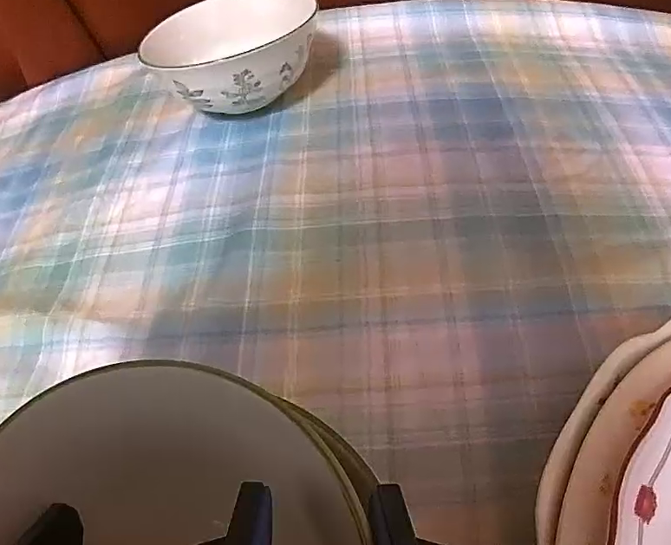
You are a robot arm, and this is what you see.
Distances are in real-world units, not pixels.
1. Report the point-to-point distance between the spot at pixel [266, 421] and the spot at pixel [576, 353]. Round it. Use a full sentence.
Measured in 3D, the distance from the spot at pixel [266, 421] to the spot at pixel [576, 353] is 0.17 metres.
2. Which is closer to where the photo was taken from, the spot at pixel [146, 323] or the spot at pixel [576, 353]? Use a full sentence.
Between the spot at pixel [146, 323] and the spot at pixel [576, 353], the one more in the foreground is the spot at pixel [576, 353].
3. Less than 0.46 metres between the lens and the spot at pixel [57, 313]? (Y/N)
Y
